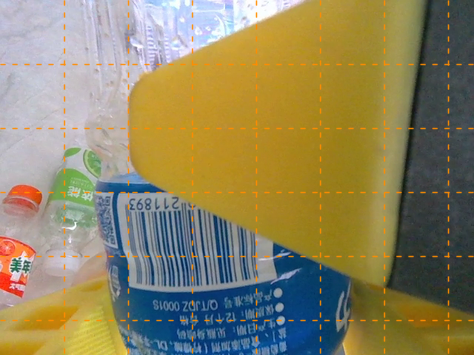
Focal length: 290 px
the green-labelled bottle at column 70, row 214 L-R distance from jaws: left by 168 millimeters
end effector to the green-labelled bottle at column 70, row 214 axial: 184 millimeters
